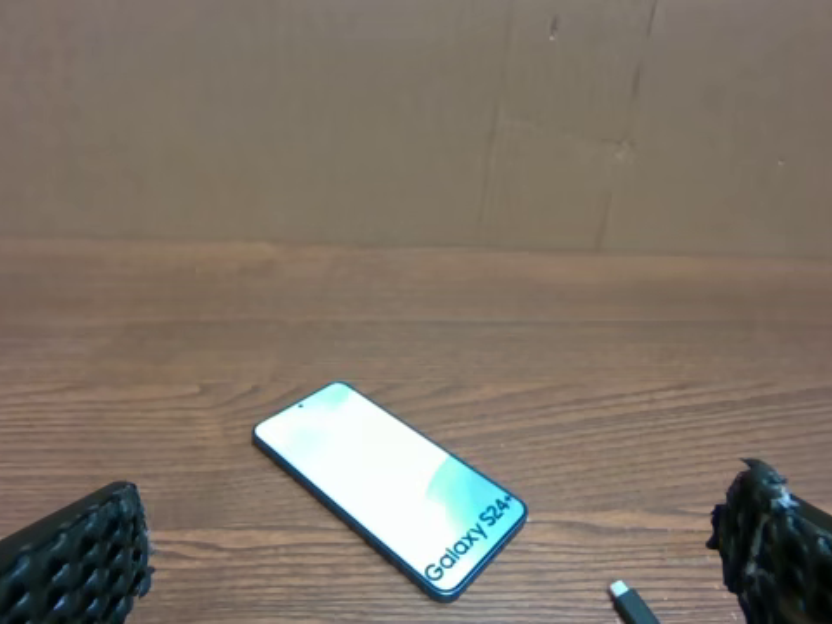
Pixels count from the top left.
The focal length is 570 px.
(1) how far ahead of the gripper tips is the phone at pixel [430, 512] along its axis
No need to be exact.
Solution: 149mm
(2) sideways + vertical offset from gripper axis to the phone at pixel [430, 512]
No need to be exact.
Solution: right: 6mm; down: 152mm
